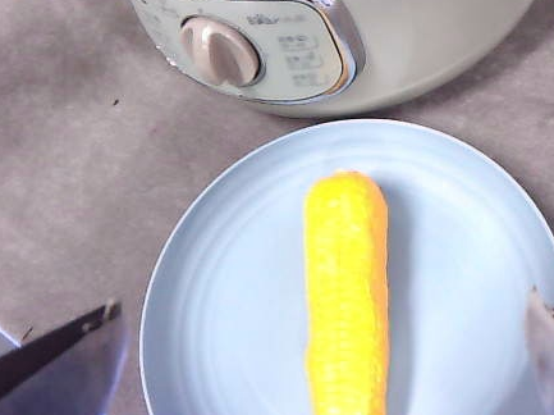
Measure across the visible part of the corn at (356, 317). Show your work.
Actual size ≈ 3.4 cm
Opposite edges: (309, 318), (386, 317)
Apparent size = sqrt((386 - 309)^2 + (318 - 317)^2) = 77 px
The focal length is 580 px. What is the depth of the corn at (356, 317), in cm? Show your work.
Distance from the camera = focal length * actual size / apparent size = 580 * 3.4 / 77 = 25.6 cm
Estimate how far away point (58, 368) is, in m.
0.083
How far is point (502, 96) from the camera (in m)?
0.322
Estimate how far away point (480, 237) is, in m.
0.283
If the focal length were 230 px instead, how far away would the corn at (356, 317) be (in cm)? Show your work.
Distance from the camera = focal length * actual size / apparent size = 230 * 3.4 / 77 = 10.2 cm
